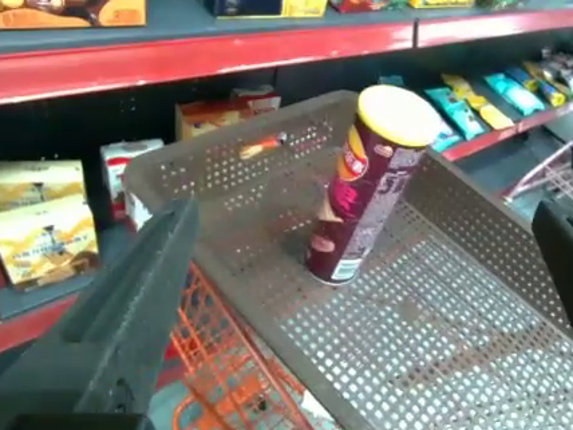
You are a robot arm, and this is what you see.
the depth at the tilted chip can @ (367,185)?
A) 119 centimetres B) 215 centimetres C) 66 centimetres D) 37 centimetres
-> D) 37 centimetres
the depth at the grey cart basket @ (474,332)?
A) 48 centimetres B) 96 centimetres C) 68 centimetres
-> A) 48 centimetres
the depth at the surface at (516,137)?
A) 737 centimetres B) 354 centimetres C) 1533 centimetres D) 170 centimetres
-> D) 170 centimetres
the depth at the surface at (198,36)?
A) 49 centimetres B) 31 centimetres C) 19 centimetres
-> A) 49 centimetres
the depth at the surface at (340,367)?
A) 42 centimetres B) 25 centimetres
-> A) 42 centimetres
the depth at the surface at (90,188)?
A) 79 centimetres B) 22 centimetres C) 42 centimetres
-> A) 79 centimetres
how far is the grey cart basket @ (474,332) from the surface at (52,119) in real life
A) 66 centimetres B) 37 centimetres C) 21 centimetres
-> A) 66 centimetres
